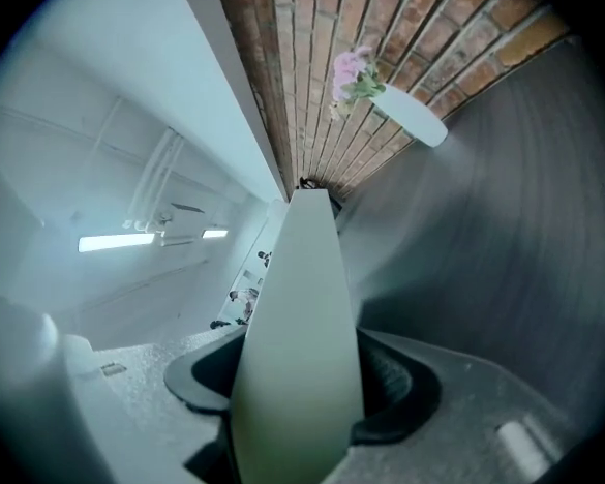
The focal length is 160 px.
Work out how far the point at (282, 156) is from the camera's viewpoint. [feet]
about 4.1 feet
Work out how far the point at (208, 299) is from the camera's viewpoint. [feet]
about 15.9 feet
Work out how far the point at (437, 228) is from the camera's viewpoint. [feet]
about 0.7 feet
Work out how far the point at (169, 174) is from the camera's viewpoint. [feet]
about 5.2 feet
Work out how far the point at (207, 217) is from the camera's viewpoint. [feet]
about 12.2 feet
Work out how far the point at (394, 279) is from the camera's viewpoint. [feet]
about 0.8 feet
I want to know how far the point at (406, 298) is from the camera. [feet]
about 0.7 feet
